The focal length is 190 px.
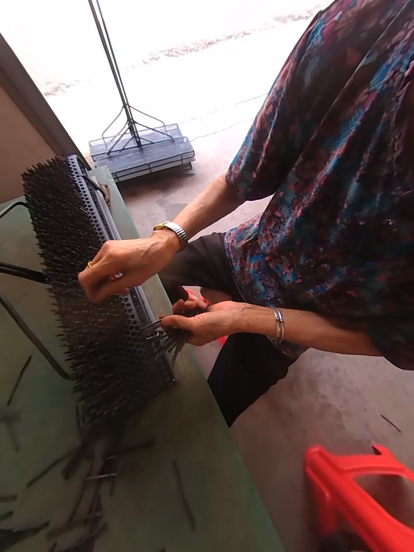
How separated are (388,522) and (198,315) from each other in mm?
885

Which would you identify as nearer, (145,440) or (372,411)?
(145,440)

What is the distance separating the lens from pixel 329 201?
21.6cm

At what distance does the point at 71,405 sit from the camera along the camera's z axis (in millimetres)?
397

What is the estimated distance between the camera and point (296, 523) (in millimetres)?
711

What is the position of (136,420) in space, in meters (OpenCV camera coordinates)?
(-0.140, 0.288, 0.380)

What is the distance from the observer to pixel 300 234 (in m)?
0.270

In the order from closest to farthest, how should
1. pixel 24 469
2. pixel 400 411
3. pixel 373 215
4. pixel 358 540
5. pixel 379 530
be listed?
pixel 373 215
pixel 24 469
pixel 379 530
pixel 358 540
pixel 400 411

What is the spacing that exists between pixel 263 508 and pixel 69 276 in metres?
0.561

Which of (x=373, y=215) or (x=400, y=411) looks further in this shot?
(x=400, y=411)

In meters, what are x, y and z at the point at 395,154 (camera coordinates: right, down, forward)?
(0.142, -0.092, 0.144)

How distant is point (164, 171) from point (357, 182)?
1.452 metres

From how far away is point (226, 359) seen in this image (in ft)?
1.677

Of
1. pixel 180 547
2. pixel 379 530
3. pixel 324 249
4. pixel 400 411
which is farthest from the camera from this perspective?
pixel 400 411

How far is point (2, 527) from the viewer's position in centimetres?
33.4

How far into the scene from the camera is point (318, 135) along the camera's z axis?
20.4 cm

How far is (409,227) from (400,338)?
0.553ft

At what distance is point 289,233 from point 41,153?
1.579 metres

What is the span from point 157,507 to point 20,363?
1.321ft

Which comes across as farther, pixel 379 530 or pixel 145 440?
pixel 379 530

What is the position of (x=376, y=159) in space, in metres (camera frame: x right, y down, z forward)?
(0.143, -0.099, 0.162)

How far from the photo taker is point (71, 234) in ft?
1.320

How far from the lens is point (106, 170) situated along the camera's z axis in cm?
62.6
